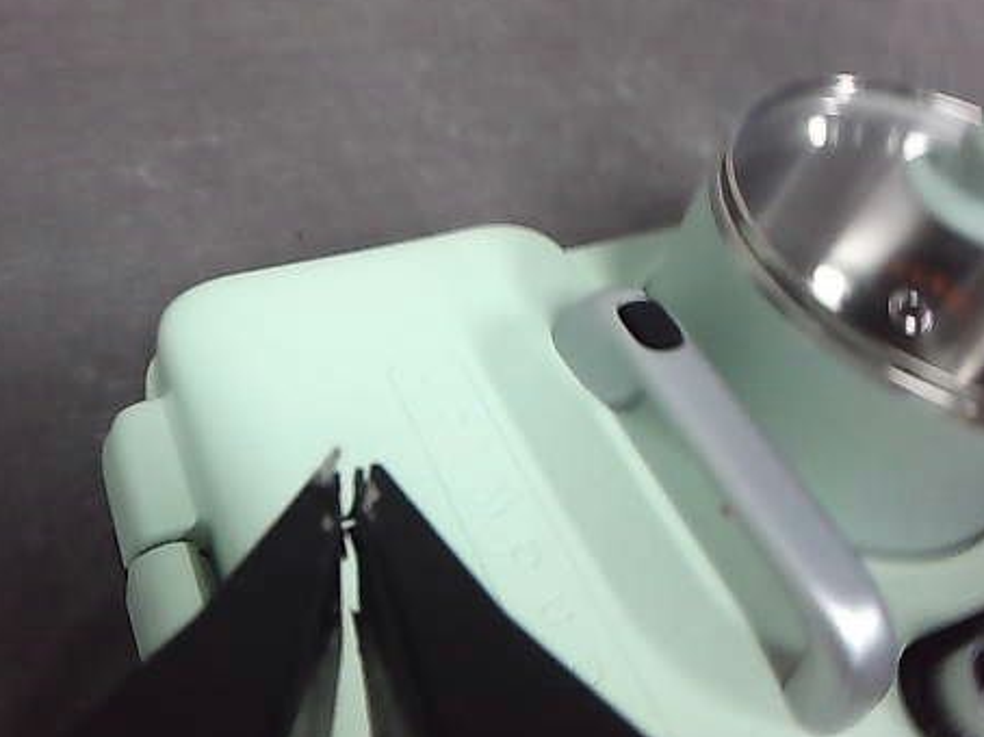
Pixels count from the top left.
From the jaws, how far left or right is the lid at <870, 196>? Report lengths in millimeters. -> 187 millimeters right.
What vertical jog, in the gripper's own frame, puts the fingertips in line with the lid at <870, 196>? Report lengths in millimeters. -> 32 millimeters down.
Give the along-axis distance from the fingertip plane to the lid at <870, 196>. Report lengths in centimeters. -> 23.9 centimeters.
